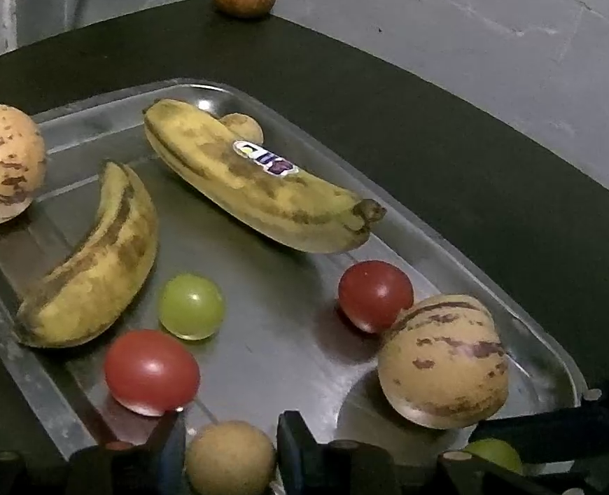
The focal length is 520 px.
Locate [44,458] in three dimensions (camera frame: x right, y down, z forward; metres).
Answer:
(-0.083, 0.068, 0.143)

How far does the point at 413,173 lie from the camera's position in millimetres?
339

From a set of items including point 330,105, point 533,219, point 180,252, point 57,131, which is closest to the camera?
point 180,252

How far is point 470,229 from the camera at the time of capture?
1.024ft

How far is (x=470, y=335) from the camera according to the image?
6.63 inches

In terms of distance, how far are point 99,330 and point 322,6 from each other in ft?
1.443

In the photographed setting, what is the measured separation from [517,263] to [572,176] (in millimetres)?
190

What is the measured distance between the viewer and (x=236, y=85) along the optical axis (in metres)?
0.369

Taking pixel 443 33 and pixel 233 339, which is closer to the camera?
pixel 233 339

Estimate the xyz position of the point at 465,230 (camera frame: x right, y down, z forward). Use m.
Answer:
(0.099, -0.011, 0.308)

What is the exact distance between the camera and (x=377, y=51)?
49.8 cm

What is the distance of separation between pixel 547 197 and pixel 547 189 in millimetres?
13

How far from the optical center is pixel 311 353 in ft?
0.687

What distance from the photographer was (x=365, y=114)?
385 mm

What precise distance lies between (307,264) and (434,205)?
0.373ft

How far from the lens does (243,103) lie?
31.6cm

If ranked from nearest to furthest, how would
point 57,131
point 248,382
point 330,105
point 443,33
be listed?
1. point 248,382
2. point 57,131
3. point 330,105
4. point 443,33

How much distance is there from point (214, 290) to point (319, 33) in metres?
0.389

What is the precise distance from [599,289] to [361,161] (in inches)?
7.24

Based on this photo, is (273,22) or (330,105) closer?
(330,105)

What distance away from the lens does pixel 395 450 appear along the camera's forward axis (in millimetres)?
186

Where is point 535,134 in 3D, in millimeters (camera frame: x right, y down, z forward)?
(228, -113, 465)
